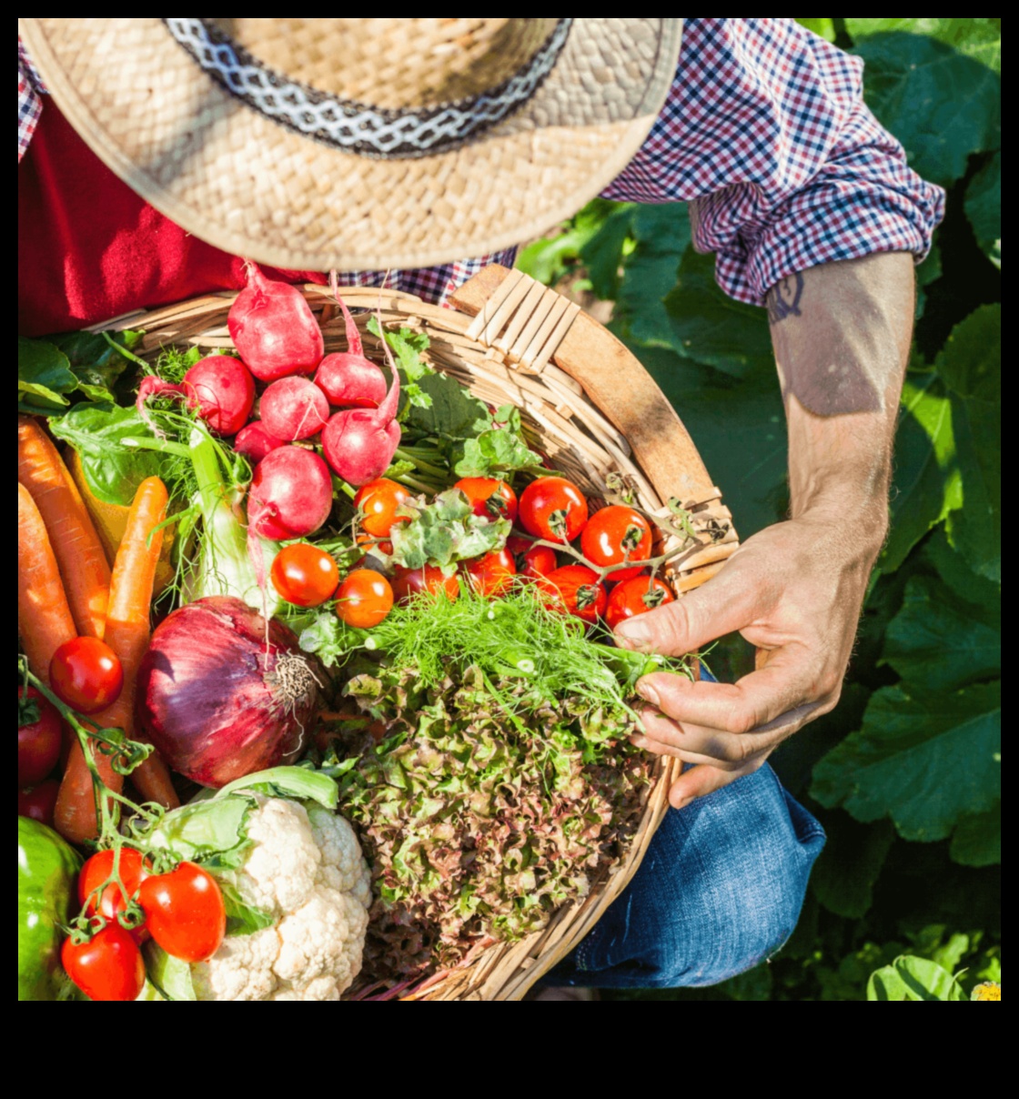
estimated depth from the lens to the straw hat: 589mm
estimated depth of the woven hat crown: 573mm
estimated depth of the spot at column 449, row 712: 814mm
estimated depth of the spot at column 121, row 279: 800mm
